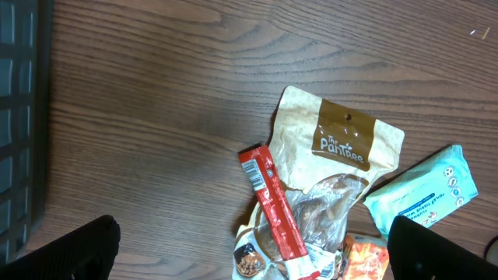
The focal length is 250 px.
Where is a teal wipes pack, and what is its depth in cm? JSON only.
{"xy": [434, 187], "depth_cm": 29.3}
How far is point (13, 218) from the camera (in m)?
0.211
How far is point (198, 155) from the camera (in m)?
0.275
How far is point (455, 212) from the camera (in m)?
0.333
